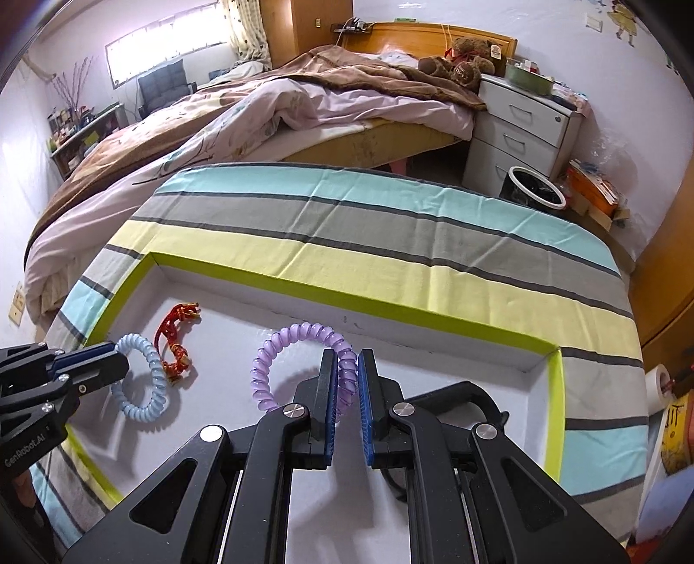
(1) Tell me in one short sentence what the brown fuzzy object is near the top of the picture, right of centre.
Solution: It is a teddy bear.
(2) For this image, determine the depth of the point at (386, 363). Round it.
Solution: The camera is 6 inches from the point at (386, 363).
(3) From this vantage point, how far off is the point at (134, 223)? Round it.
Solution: 10 inches, roughly.
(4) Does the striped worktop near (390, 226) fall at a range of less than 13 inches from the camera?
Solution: Yes
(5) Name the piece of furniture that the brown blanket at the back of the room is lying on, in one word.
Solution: Bed
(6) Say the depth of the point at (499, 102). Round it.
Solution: The point at (499, 102) sits about 28 inches away.
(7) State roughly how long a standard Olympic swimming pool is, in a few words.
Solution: About 50 metres
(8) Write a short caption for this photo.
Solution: Gripper reaching over a tray in a bedroom
